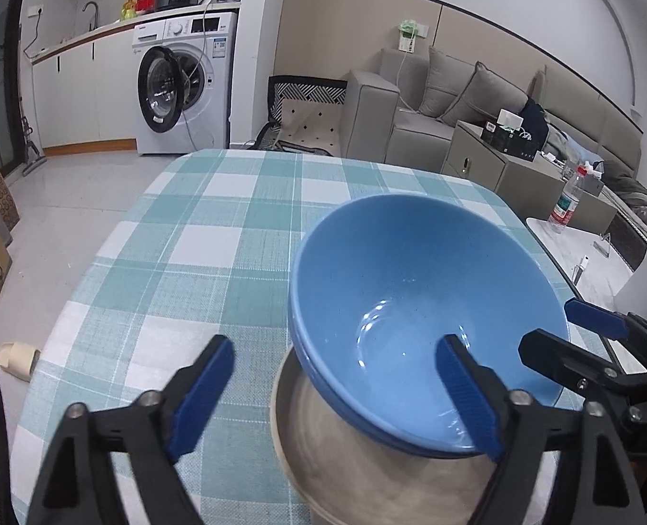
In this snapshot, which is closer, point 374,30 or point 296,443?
point 296,443

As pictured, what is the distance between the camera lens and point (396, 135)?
4.081ft

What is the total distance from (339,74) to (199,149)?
1049mm

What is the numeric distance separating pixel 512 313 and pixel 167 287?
30.6 cm

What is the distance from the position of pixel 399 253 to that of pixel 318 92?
1.954 meters

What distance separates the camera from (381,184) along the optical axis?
504 mm

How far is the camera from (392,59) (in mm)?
1493

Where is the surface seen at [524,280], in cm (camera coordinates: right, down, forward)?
(14.0, 1.3, 16.9)

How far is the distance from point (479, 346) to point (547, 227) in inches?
31.76

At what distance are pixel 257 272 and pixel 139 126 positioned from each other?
1675 mm

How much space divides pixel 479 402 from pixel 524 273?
0.139 m

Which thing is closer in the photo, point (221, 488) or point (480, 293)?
point (221, 488)

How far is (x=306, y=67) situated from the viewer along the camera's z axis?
5.445ft

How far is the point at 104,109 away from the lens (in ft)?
4.355

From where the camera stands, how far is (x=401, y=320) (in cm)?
19.7

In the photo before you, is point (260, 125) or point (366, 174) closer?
point (366, 174)

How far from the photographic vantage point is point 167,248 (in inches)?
12.18

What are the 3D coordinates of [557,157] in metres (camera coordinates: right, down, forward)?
(1.330, -0.601, 1.186)

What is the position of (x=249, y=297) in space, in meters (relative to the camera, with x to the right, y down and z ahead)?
(-0.072, 0.034, 0.276)

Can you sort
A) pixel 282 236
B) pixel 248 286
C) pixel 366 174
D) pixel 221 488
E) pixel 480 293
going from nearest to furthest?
pixel 221 488 < pixel 480 293 < pixel 248 286 < pixel 282 236 < pixel 366 174

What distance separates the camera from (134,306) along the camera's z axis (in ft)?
0.797

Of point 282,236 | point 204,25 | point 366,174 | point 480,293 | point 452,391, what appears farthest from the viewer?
point 204,25

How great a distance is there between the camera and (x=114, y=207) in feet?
3.595
